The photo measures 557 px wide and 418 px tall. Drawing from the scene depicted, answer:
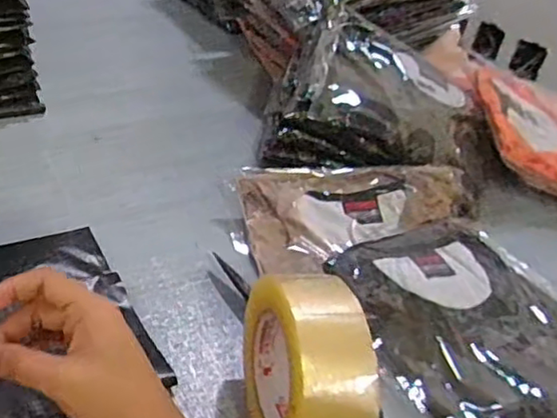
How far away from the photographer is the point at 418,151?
0.73m

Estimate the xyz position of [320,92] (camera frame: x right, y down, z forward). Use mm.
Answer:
(40, -130, 713)

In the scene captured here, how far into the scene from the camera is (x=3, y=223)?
0.61 meters

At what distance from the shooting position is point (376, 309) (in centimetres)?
60.4

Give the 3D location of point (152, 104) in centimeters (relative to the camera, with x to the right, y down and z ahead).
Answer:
(-17.5, -14.6, 85.3)

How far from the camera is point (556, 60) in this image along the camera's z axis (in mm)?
2091

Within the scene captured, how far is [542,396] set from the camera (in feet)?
1.89

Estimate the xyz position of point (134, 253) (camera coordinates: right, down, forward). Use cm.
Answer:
(-14.6, 4.5, 63.0)

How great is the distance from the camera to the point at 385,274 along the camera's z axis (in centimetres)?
62.3

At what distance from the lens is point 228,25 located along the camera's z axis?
109.1 cm

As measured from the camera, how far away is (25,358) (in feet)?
1.08

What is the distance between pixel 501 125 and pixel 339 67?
0.22m

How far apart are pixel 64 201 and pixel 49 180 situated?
4.2 centimetres

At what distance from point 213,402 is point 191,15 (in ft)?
2.67

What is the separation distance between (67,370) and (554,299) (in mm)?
522

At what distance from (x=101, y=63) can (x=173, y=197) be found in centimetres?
31.8

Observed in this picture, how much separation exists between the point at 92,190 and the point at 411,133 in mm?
350

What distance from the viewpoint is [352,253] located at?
64.0cm
